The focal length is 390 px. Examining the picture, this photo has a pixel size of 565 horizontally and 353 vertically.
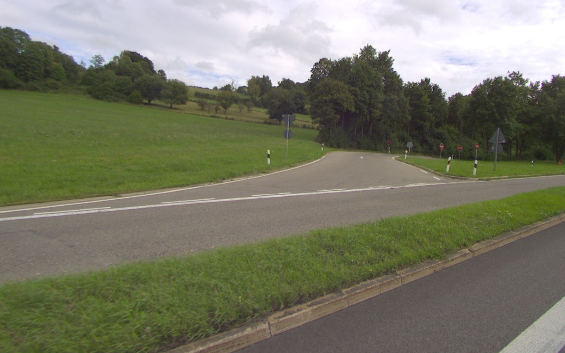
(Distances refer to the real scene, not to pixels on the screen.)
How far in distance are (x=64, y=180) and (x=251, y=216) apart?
7.25 metres

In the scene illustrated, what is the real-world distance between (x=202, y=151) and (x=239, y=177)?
9.02 m

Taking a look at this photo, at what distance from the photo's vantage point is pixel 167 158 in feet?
68.5

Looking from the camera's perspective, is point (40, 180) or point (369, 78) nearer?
point (40, 180)

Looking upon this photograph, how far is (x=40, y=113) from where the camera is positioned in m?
61.5

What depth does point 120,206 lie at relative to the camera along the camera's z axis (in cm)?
969

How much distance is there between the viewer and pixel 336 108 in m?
62.3

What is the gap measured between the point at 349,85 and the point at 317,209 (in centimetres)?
5753

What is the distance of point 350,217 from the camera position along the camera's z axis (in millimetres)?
8936

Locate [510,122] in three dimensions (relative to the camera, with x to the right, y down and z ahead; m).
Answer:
(37.45, -8.61, 65.50)

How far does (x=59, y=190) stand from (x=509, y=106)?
71.2 meters

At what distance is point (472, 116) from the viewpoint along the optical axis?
69597 millimetres

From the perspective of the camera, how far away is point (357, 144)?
233 feet

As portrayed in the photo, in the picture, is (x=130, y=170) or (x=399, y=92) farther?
(x=399, y=92)

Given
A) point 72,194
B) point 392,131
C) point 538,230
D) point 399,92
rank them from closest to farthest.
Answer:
point 538,230 < point 72,194 < point 399,92 < point 392,131

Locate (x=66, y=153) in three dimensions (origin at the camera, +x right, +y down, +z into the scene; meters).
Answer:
(-10.92, -1.12, 19.56)

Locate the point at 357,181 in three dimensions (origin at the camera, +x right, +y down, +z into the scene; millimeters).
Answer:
(3377, 203, 18058)

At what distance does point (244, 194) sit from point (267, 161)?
43.4 feet

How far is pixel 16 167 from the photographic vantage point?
14.2 meters

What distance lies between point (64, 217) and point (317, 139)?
5664cm

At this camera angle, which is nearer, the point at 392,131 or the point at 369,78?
the point at 369,78

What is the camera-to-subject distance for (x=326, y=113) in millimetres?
60242

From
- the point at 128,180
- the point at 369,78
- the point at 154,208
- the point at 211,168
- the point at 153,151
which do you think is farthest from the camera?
the point at 369,78
